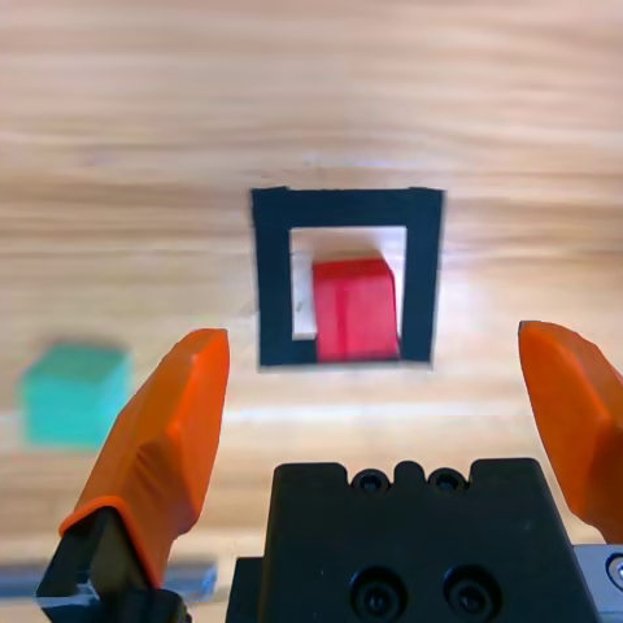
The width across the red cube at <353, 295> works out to 42 millimeters.
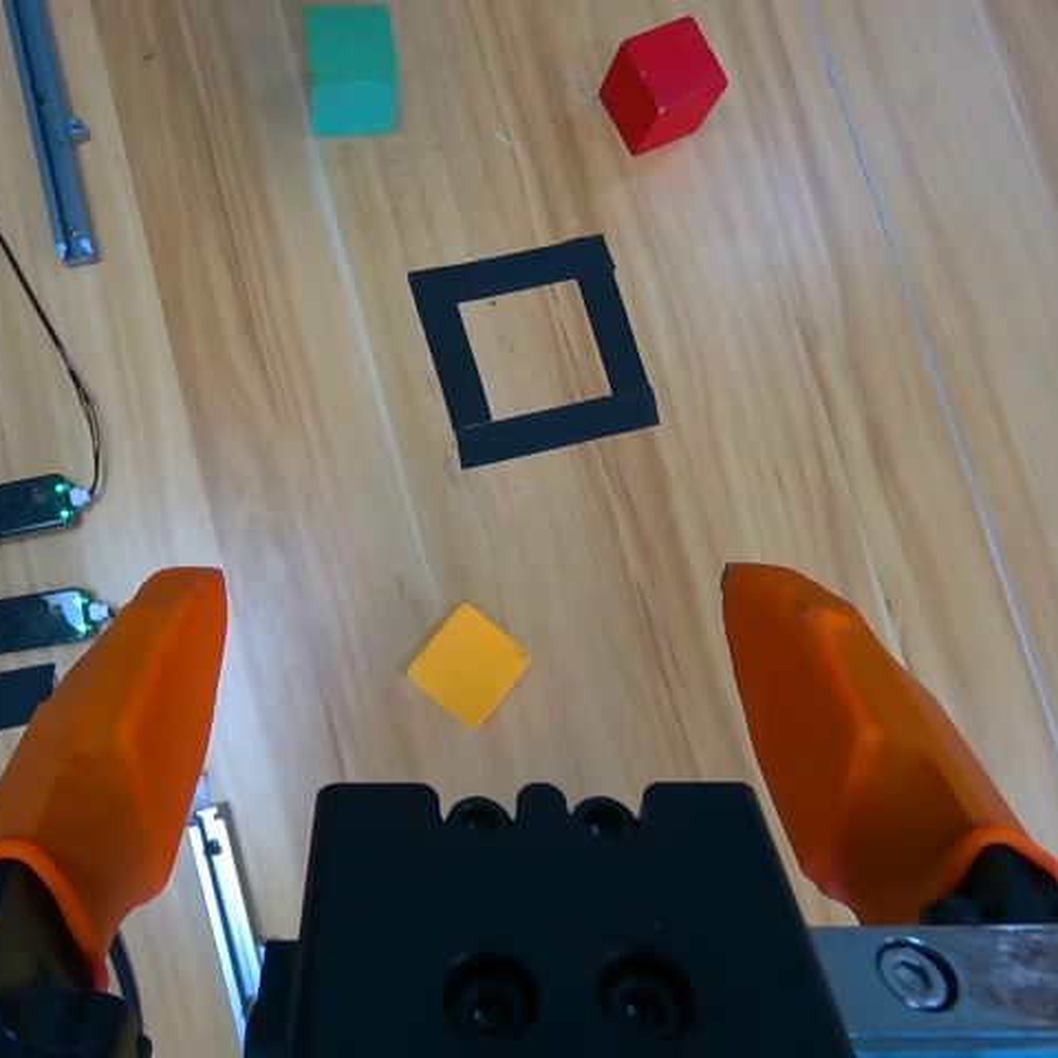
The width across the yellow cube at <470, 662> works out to 40 millimeters.
